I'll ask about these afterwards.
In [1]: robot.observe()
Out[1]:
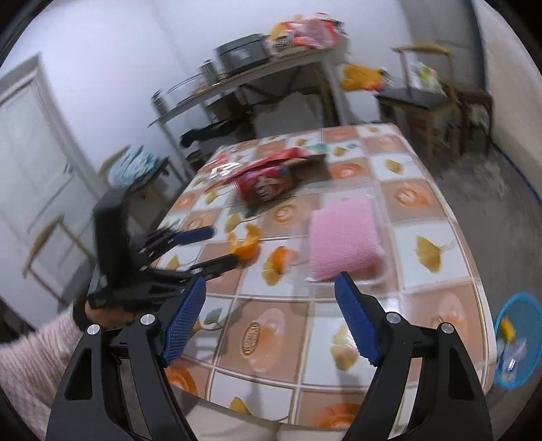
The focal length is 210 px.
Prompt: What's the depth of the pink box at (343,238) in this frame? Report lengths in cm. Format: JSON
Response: {"result_cm": 21.2}

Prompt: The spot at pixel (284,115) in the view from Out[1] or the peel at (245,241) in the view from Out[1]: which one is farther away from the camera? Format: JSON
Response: {"result": "spot at pixel (284,115) in the view from Out[1]"}

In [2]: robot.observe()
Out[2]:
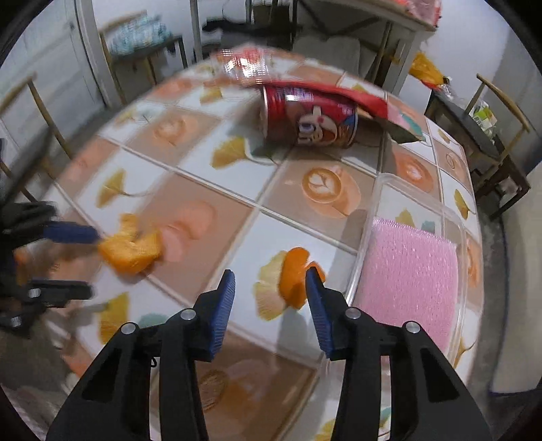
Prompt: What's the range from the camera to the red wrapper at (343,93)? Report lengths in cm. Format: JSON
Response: {"result_cm": 16.0}

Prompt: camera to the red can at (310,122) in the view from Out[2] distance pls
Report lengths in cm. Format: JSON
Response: {"result_cm": 17.2}

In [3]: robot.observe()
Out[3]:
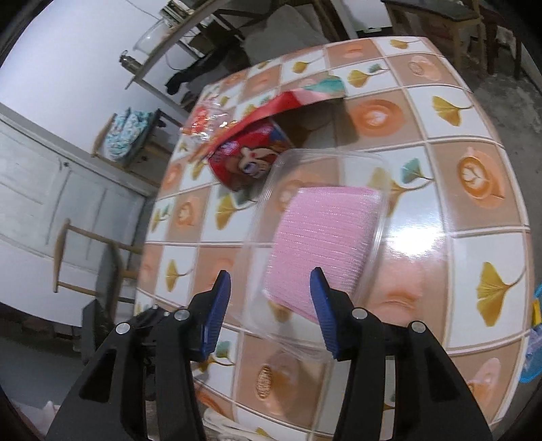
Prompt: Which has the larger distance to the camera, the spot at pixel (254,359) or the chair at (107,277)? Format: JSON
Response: {"result": "chair at (107,277)"}

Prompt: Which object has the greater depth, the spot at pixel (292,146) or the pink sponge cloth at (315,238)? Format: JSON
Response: {"result": "spot at pixel (292,146)"}

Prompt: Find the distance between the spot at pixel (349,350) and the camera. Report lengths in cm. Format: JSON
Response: {"result_cm": 6.4}

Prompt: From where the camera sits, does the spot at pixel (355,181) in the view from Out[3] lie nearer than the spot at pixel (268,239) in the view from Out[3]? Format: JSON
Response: {"result": true}

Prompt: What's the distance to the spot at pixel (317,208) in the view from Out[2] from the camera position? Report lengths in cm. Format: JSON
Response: {"result_cm": 18.3}

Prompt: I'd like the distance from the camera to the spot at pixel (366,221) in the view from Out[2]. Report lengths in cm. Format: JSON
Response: {"result_cm": 18.0}

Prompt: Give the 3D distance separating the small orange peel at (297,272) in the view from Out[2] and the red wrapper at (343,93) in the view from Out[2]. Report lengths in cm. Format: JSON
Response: {"result_cm": 16.6}

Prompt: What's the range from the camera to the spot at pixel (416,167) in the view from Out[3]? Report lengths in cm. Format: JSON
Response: {"result_cm": 15.8}

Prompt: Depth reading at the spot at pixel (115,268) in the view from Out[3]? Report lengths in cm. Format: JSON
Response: {"result_cm": 67.0}

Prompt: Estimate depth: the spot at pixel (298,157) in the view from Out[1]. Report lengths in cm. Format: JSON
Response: {"result_cm": 33.7}

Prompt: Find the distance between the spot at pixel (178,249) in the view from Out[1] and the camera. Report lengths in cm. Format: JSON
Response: {"result_cm": 38.2}

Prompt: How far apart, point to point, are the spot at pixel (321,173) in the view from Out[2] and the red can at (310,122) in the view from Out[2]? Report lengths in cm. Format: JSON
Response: {"result_cm": 5.4}

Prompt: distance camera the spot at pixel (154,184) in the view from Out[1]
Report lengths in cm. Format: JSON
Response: {"result_cm": 144.5}

